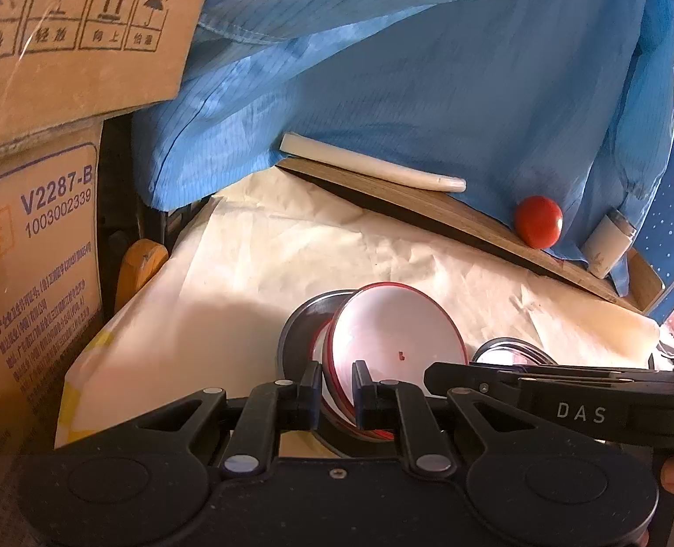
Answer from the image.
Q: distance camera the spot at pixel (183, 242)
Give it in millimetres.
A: Approximately 226 millimetres
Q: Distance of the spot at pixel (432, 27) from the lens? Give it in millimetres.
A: Approximately 267 millimetres
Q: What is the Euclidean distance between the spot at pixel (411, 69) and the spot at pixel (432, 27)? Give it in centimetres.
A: Approximately 5.8 centimetres
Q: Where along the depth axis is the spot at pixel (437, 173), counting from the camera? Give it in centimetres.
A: Approximately 39.4 centimetres
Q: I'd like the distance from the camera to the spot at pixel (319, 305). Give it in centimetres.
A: Approximately 20.5 centimetres
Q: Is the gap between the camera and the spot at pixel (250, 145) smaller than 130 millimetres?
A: No
